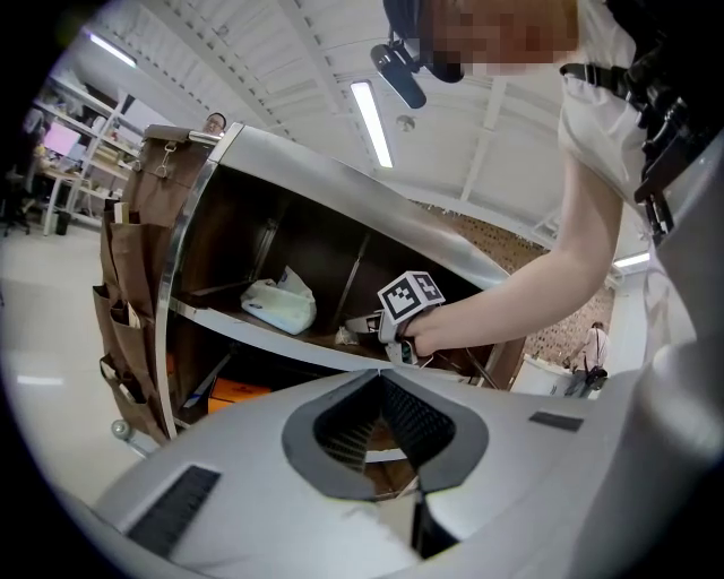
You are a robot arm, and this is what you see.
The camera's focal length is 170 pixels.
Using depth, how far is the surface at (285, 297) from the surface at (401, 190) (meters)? 2.65 metres
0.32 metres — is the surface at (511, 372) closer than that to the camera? nope
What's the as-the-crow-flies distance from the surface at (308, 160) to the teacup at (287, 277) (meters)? not in the image
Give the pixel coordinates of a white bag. (279, 305)
